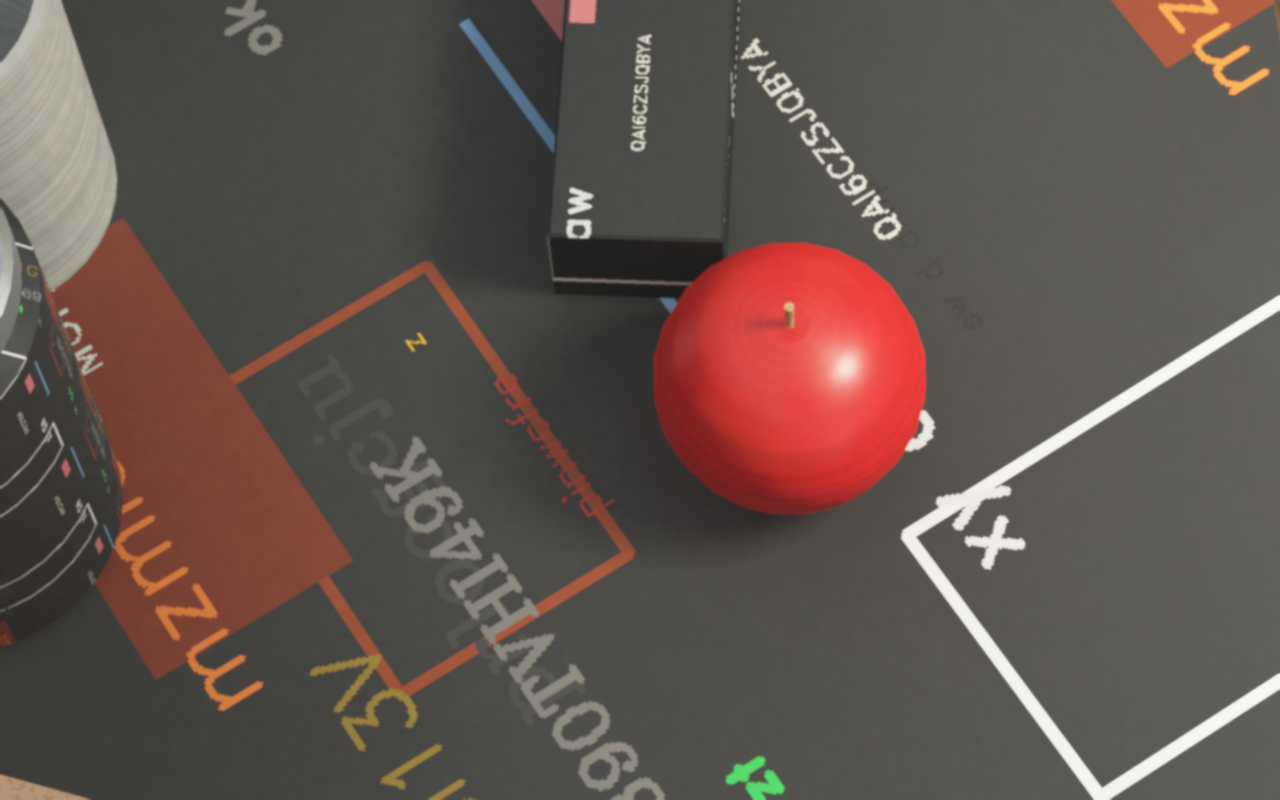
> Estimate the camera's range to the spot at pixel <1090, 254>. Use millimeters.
1060 millimetres
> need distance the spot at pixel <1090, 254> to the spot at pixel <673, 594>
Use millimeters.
150 millimetres
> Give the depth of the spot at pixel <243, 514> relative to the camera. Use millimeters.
1037 millimetres
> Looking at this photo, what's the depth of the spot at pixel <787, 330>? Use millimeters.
982 millimetres
